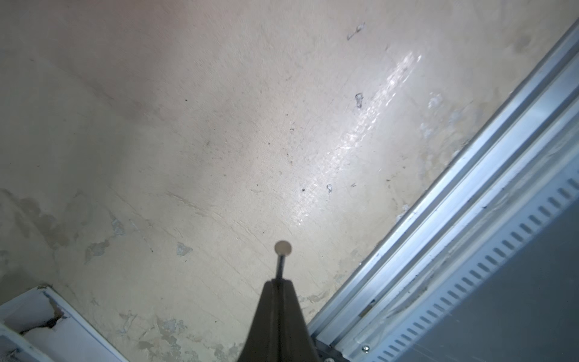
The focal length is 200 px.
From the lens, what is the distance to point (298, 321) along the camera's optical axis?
0.07 meters

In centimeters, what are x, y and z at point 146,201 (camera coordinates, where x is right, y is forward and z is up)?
(-13.2, 19.9, -2.3)

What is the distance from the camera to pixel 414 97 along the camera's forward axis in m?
0.17

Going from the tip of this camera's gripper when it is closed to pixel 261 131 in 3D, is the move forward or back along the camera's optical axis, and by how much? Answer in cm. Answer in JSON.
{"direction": "forward", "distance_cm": 8.4}

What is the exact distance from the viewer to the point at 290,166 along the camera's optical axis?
0.19 metres

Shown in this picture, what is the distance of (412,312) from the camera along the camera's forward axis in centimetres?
23.8

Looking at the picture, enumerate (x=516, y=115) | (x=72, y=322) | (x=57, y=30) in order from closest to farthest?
(x=57, y=30), (x=516, y=115), (x=72, y=322)

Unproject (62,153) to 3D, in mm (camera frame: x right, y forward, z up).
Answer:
(-199, 183, 19)

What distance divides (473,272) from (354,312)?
13.5 cm

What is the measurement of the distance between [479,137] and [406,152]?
66mm

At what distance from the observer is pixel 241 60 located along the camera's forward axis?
6.38 inches

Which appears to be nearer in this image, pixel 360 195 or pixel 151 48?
pixel 151 48

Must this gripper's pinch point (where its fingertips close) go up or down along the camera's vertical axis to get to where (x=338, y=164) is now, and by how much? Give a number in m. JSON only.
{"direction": "up", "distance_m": 0.061}

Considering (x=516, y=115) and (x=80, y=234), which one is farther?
(x=80, y=234)

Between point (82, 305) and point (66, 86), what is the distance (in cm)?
23.0

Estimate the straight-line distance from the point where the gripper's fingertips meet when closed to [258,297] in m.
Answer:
0.17

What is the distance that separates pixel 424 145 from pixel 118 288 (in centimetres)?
35.1

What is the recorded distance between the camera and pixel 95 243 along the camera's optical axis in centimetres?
21.3

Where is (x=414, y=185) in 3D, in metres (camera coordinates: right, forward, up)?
(0.129, 0.197, -0.009)

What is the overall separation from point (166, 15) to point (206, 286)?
24.4cm

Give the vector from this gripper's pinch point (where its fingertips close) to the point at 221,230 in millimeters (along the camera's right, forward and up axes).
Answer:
(-63, 114, -2)

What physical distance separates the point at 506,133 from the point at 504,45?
0.07 meters

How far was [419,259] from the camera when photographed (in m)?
0.22

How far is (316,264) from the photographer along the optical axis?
8.82 inches

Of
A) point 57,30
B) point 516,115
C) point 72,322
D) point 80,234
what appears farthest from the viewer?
point 72,322

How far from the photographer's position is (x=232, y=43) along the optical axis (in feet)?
0.52

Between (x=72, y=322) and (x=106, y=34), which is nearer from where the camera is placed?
(x=106, y=34)
